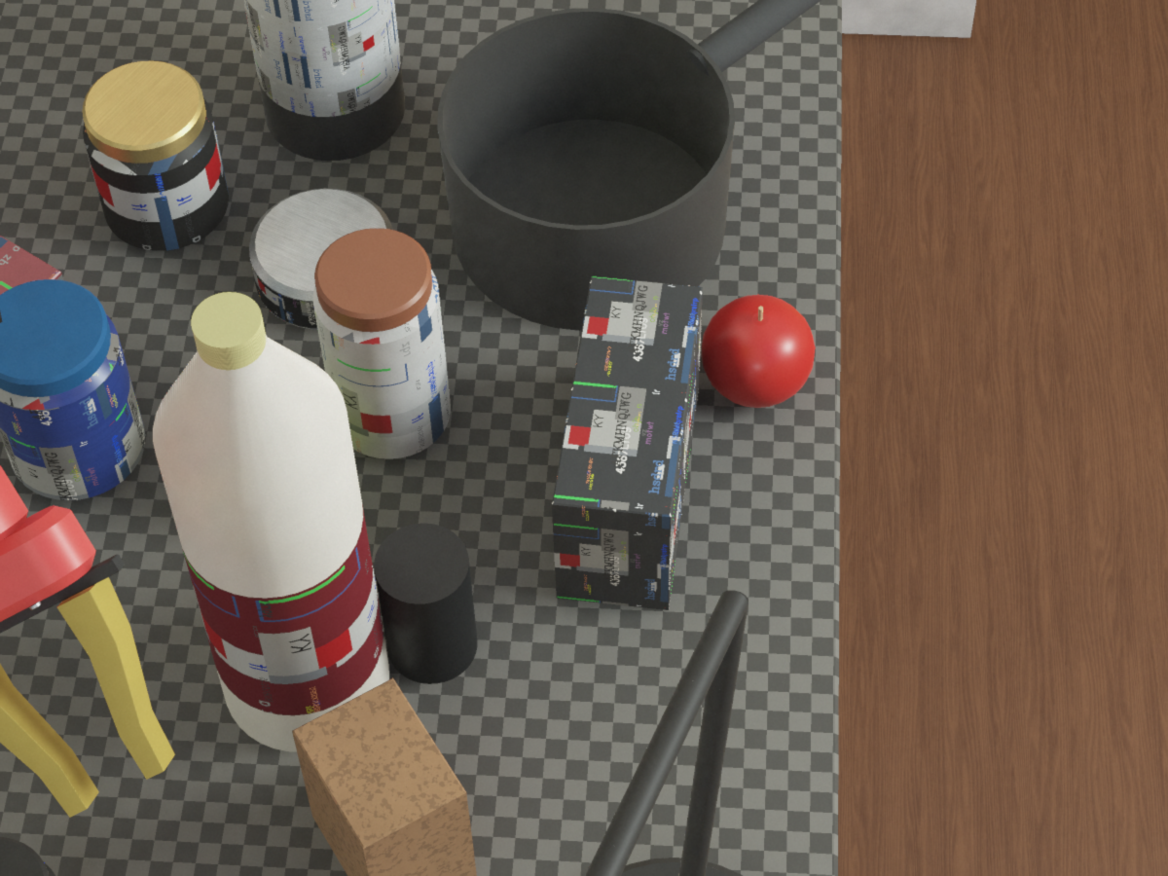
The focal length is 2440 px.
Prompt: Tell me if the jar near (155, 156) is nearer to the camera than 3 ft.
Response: No.

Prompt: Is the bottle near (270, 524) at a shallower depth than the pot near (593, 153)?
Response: Yes.

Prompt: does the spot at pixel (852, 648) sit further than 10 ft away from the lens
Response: No.

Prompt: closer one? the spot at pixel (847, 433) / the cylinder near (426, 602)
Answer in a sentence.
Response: Of the spot at pixel (847, 433) and the cylinder near (426, 602), nearest the camera position is the cylinder near (426, 602).

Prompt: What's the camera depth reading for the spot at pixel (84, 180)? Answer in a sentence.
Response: Relative to the camera, the spot at pixel (84, 180) sits at a depth of 4.9 ft.

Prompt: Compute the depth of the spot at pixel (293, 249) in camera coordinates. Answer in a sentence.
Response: The range from the camera to the spot at pixel (293, 249) is 4.7 ft.

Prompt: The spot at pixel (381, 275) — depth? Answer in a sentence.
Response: The camera is separated from the spot at pixel (381, 275) by 4.2 ft.

